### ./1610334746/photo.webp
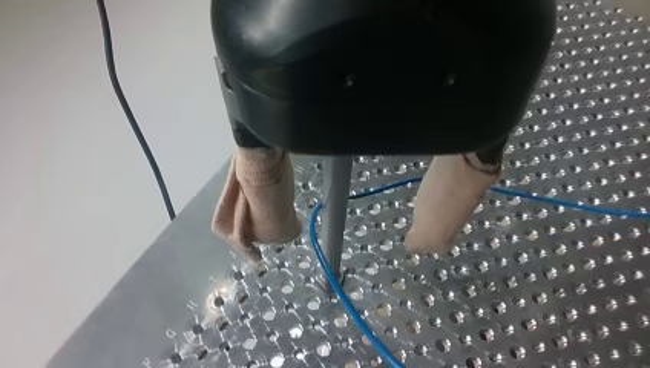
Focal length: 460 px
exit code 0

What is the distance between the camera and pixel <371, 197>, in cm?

In camera coordinates, pixel <371, 197> has a depth of 33.0 centimetres.

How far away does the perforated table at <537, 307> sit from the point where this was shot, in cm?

From the lens, the perforated table at <537, 307> is about 29.5 centimetres away.

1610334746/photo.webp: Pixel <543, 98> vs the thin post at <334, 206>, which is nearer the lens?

Checking pixel <543, 98> against the thin post at <334, 206>, the one with less depth is the thin post at <334, 206>.

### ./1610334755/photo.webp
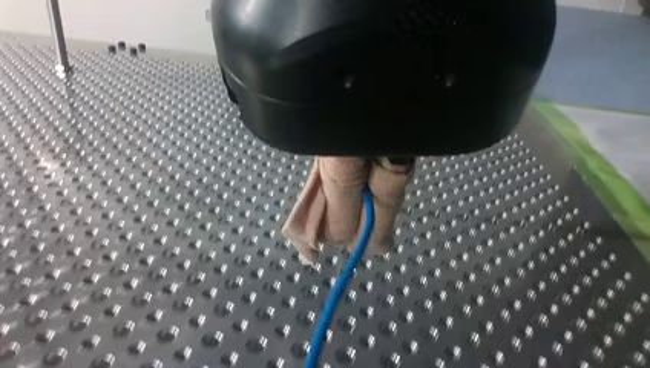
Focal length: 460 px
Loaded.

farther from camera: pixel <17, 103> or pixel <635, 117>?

Of pixel <17, 103> and pixel <635, 117>, the one farther from the camera is pixel <635, 117>.

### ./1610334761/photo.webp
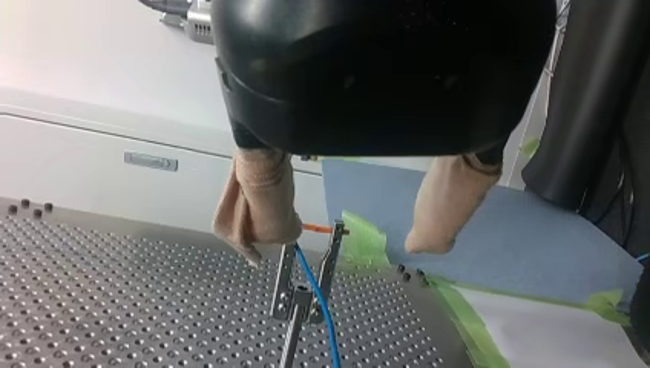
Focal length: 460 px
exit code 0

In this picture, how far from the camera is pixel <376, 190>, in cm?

Looking through the camera, pixel <376, 190> is about 106.1 centimetres away.

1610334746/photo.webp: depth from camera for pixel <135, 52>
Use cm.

In camera coordinates, pixel <135, 52> has a depth of 40.0 centimetres.

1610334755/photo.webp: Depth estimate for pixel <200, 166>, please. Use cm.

The estimated depth of pixel <200, 166> from the camera is 36.4 centimetres.

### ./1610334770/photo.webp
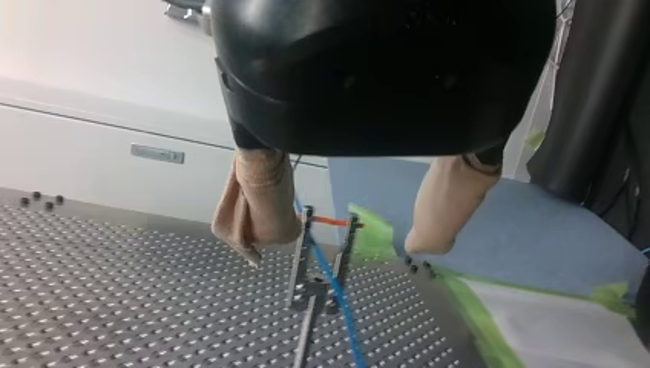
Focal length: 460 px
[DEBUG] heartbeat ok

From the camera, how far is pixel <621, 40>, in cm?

Measured from the camera, pixel <621, 40> is 105.4 centimetres away.

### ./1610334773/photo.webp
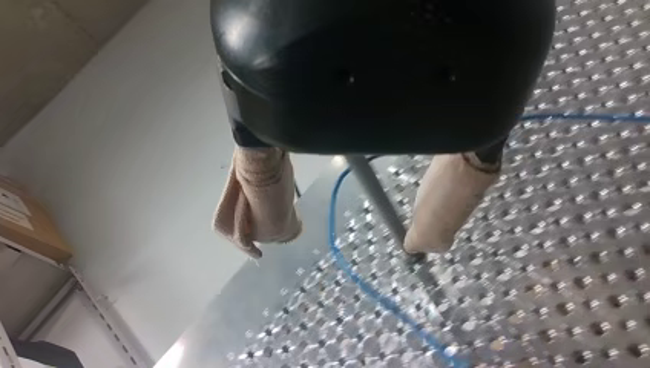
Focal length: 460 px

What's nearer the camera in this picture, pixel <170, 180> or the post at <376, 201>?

Of pixel <170, 180> and the post at <376, 201>, the lower depth value goes to the post at <376, 201>.

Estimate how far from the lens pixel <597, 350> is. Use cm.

As far as I can tell, pixel <597, 350> is 25.9 centimetres from the camera.

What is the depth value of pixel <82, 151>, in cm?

Relative to the camera, pixel <82, 151> sits at a depth of 178.4 centimetres.

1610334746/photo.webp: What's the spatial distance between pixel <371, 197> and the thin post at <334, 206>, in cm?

As the crow flies, pixel <371, 197> to the thin post at <334, 206> is 12.2 centimetres.

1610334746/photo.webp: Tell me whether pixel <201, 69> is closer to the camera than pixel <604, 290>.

No

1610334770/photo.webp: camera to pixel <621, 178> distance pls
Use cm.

Looking through the camera, pixel <621, 178> is about 108.3 centimetres away.

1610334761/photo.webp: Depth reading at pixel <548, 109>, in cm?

Relative to the camera, pixel <548, 109> sits at a depth of 131.7 centimetres.

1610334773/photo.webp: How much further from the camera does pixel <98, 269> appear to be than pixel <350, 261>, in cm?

The range offset of pixel <98, 269> beyond pixel <350, 261> is 108.0 centimetres.

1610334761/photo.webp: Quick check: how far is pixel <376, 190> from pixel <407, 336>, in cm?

The distance of pixel <376, 190> from pixel <407, 336> is about 57.6 centimetres.

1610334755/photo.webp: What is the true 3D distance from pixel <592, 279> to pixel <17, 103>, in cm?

The real-world distance between pixel <592, 279> and pixel <17, 103> is approximately 50.0 centimetres.

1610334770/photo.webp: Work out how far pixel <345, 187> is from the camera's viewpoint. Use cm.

Seen from the camera, pixel <345, 187> lies at a depth of 99.3 centimetres.

